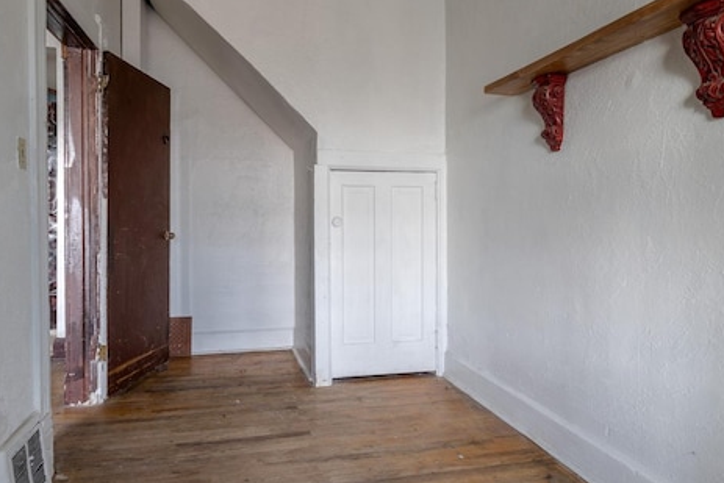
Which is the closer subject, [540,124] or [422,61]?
[540,124]

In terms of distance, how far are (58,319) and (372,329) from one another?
8.44ft

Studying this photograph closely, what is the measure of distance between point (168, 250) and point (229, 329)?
2.79ft

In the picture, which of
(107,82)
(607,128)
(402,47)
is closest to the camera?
(607,128)

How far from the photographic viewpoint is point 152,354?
10.3ft

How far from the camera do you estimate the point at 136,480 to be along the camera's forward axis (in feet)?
6.28

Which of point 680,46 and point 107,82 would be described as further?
point 107,82

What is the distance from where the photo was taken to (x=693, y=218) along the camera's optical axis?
4.94ft

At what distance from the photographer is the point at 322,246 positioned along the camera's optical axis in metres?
2.98

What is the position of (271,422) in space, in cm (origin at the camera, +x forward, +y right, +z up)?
(248, -50, -99)

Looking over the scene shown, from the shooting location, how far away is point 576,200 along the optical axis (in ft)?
6.55

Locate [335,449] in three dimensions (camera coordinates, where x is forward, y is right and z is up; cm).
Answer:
(221, -13, -100)

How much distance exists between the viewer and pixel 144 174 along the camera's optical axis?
2.98 metres

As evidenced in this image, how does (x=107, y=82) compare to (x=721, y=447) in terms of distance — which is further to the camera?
(x=107, y=82)

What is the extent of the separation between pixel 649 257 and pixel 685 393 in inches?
18.2

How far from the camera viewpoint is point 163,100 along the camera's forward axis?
3197mm

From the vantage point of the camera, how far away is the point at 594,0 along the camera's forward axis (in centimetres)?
185

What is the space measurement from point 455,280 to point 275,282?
1.57 metres

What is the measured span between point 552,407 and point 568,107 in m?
1.40

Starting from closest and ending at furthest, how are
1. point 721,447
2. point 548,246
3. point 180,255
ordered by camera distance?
point 721,447 → point 548,246 → point 180,255

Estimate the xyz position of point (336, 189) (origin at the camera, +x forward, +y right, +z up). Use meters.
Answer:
(2.98, -0.17, 0.35)

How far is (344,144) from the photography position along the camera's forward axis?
117 inches

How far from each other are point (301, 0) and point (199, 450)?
2723 mm
